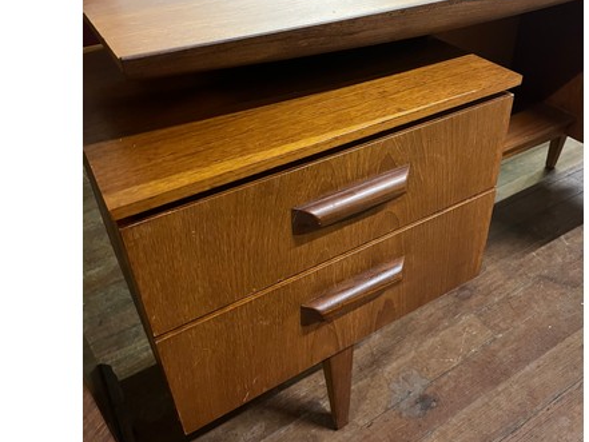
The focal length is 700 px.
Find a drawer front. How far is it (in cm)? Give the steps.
Pixel: (310, 212)
Opposite edges: (136, 285), (505, 132)
Apparent size = sqrt((505 - 136)**2 + (285 - 132)**2) = 399 px
Real size ~ 37.6 cm
Distance from the camera = focal length * real size / apparent size = 700 * 37.6 / 399 = 66.0 cm
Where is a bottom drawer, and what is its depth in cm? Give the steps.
Pixel: (306, 335)
Opposite edges: (172, 389), (488, 223)
Apparent size = sqrt((488 - 172)**2 + (389 - 223)**2) = 357 px
Real size ~ 37.4 cm
Distance from the camera = focal length * real size / apparent size = 700 * 37.4 / 357 = 73.3 cm
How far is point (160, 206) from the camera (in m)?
0.588
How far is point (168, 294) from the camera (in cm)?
62.8
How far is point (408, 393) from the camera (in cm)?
101.7
